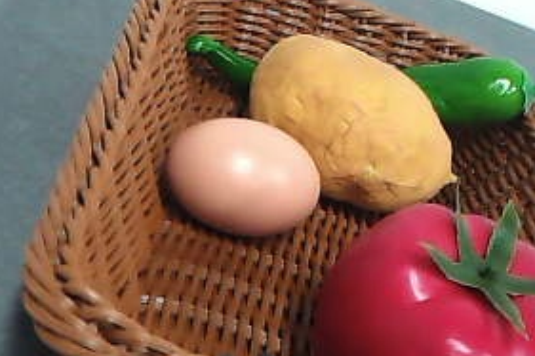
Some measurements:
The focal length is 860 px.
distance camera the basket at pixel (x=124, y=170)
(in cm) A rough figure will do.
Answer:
27 cm
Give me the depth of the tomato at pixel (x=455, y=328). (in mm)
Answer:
236 mm
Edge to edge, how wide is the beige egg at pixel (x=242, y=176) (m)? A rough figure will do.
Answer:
0.06 m
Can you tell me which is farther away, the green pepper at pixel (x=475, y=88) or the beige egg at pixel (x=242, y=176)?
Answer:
the green pepper
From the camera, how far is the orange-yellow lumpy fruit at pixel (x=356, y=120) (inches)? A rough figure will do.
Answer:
14 in
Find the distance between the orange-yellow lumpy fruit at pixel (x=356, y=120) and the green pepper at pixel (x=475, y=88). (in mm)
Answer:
86 mm
